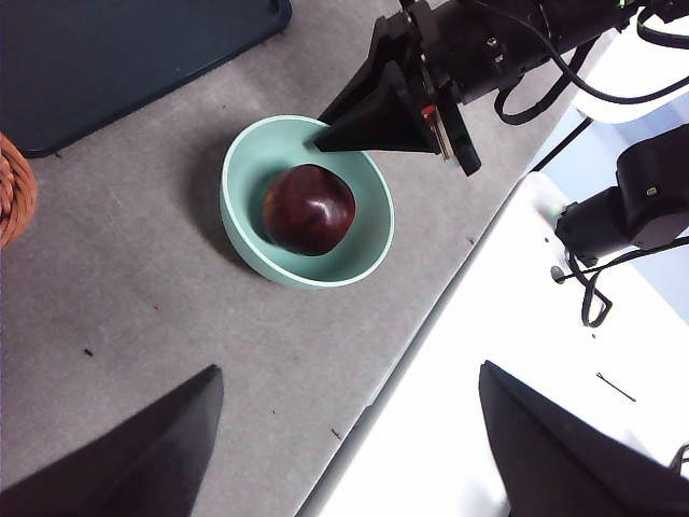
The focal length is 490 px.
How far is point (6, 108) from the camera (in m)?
0.289
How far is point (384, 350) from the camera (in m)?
0.368
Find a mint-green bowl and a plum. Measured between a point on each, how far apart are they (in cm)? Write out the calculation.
Mint-green bowl: pixel (276, 144), depth ≈ 33.9 cm
Plum: pixel (309, 207), depth ≈ 30.9 cm
Difference across the image ≈ 5.3 cm
Depth difference = 33.9 - 30.9 = 3.0 cm
Distance = sqrt(difference across the image^2 + depth difference^2) = sqrt(5.3^2 + 3.0^2) = 6.1 cm
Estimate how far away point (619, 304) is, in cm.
53.2
